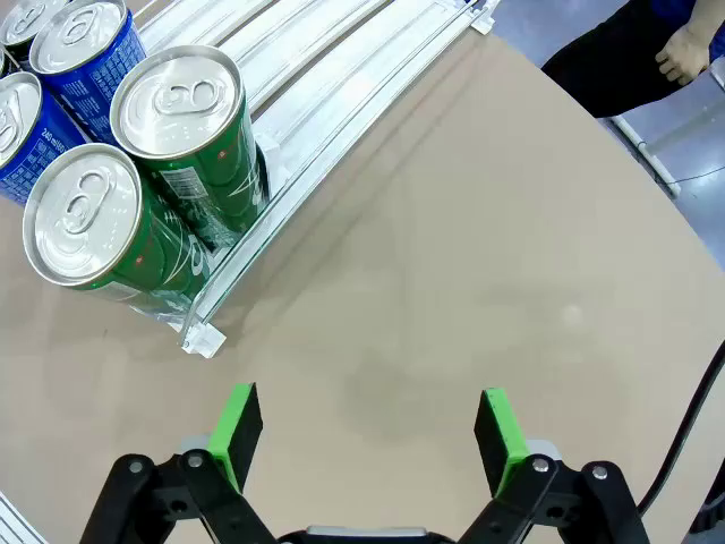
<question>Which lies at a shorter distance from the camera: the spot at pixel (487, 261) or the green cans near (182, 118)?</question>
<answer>the green cans near (182, 118)</answer>
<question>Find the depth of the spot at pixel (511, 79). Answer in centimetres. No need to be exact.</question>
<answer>Roughly 32 cm from the viewpoint.</answer>
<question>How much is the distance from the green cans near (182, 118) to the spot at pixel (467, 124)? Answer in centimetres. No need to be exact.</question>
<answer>Just about 24 cm.</answer>
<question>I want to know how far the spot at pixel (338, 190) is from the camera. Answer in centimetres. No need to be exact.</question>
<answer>About 28 cm from the camera.</answer>
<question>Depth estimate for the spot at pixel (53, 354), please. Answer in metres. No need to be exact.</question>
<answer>It's about 0.23 m away.</answer>
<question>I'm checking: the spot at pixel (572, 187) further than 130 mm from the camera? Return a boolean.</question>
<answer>True</answer>
